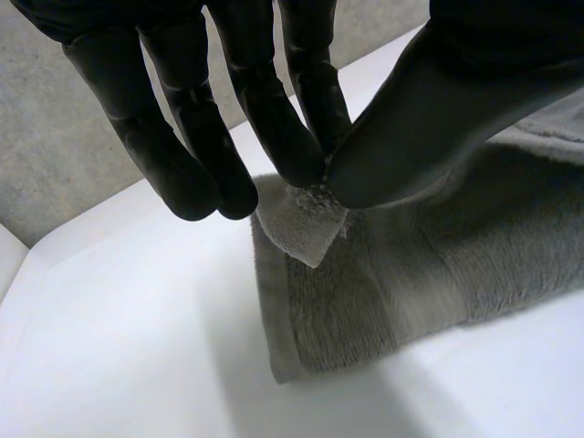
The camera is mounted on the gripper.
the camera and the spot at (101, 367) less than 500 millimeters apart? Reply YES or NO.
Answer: YES
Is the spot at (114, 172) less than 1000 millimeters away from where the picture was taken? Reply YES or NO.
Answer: YES
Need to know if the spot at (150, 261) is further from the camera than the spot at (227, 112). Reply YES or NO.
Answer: NO
